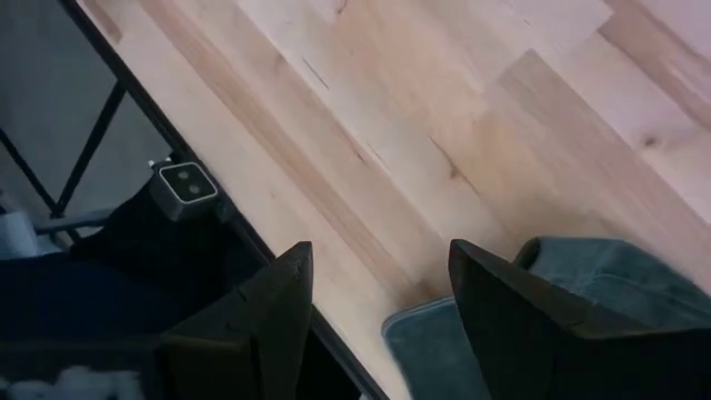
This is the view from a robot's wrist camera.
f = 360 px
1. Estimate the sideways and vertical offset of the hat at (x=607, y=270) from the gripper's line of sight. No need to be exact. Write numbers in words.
right: six inches and down: three inches
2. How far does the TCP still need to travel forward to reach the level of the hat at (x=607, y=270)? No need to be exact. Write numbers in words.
four inches
